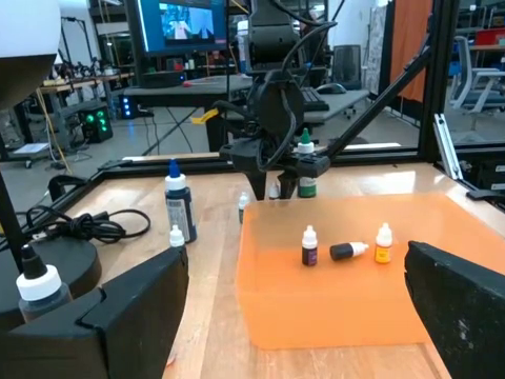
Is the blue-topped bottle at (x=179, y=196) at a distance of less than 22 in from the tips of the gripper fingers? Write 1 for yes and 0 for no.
1
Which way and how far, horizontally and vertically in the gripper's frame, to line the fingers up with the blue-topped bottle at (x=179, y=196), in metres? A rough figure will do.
0.12 m left, 0.10 m down
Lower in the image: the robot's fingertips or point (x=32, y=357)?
point (x=32, y=357)
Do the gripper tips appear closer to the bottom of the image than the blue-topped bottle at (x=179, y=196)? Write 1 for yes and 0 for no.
1
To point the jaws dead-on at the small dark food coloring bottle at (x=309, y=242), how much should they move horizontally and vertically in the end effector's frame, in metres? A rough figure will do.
0.04 m right, 0.14 m down
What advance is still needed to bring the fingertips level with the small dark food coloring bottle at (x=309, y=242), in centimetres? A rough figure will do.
about 26 cm
